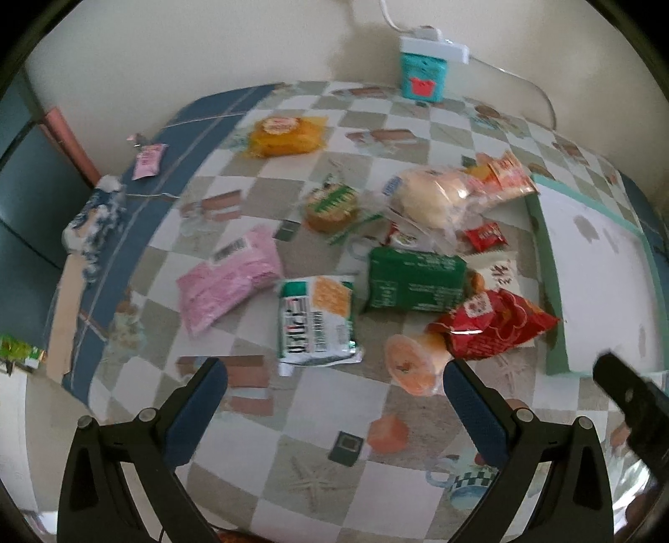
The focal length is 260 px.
Operator: Judging by depth only, is the red bag @ (494,324) nearer to the viewer than the surface at (258,422)?
[a] Yes
[b] No
Robot: a
Operator: Would you say the surface at (269,78) or the surface at (374,466) is farther from the camera?
[a] the surface at (269,78)
[b] the surface at (374,466)
Robot: a
Operator: Tell me how much more distant the surface at (347,150) is than the surface at (433,375).
[a] 15.0 cm
[b] 9.6 cm
[c] 6.1 cm
Robot: a
